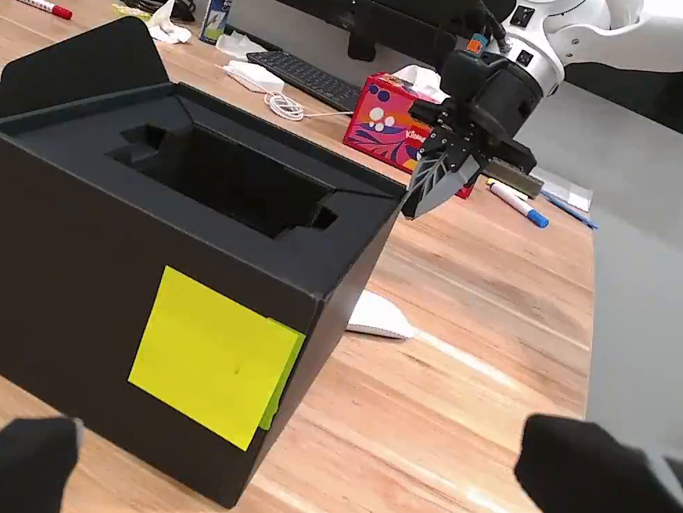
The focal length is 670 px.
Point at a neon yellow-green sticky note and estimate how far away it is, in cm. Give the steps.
Position in the image: (215, 367)
Opposite edges: (144, 327), (279, 395)
Apparent size = √((279 - 144)² + (395 - 327)²) = 151 px
Real size ≈ 8.1 cm
Distance = focal length × real size / apparent size = 670 × 8.1 / 151 = 35.9 cm
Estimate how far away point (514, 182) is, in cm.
62.2
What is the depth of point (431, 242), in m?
0.87
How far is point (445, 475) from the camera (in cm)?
48.0
